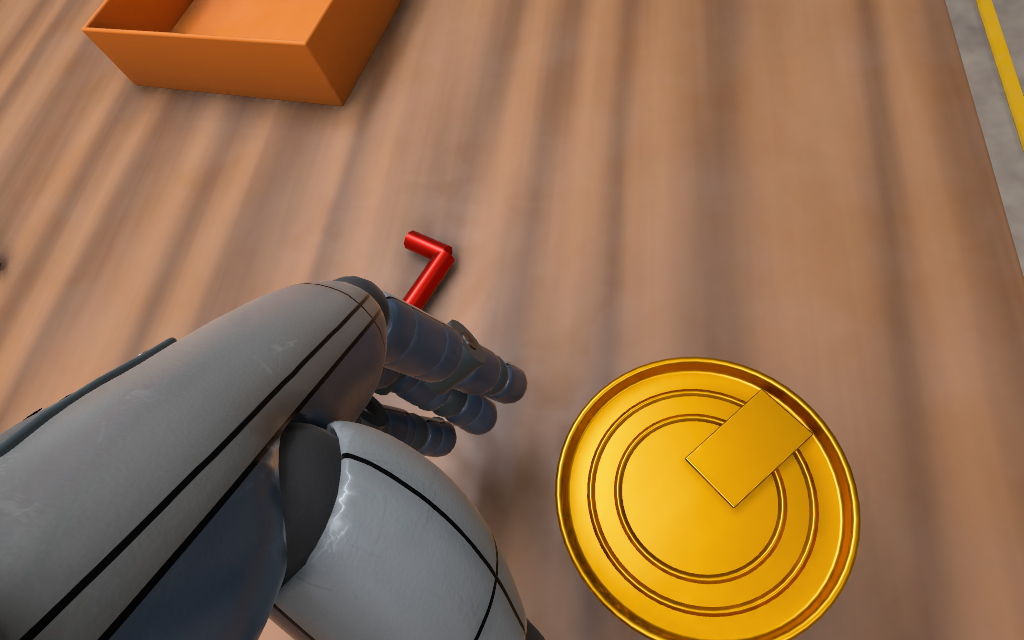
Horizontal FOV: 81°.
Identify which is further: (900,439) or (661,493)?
(900,439)

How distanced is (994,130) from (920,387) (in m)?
1.333

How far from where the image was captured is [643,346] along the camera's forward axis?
9.81 inches

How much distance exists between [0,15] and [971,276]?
694 millimetres

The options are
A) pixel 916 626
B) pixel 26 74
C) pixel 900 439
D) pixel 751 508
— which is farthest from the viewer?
pixel 26 74

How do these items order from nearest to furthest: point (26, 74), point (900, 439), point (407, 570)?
1. point (407, 570)
2. point (900, 439)
3. point (26, 74)

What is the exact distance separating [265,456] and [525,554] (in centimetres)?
16.9

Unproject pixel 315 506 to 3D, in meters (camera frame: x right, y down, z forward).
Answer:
(-0.025, 0.024, 0.076)

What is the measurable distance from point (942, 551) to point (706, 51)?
24.9cm

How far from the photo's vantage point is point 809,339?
236 millimetres

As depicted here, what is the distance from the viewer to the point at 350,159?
0.333m

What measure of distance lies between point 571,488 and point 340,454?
0.222ft

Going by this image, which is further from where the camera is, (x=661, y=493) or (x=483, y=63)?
(x=483, y=63)

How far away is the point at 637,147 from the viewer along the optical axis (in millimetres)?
295

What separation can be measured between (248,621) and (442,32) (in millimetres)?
366

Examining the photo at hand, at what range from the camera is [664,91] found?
0.307 meters

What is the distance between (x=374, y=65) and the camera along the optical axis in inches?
14.34

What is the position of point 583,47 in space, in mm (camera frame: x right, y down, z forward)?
(40, -152, 333)

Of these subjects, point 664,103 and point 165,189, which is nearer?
point 664,103

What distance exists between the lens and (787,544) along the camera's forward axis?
4.81 inches

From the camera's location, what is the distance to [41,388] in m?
0.308

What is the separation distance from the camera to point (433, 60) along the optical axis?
35.5 centimetres

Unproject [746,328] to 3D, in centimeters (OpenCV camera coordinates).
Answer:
(9.5, 0.3, 24.3)
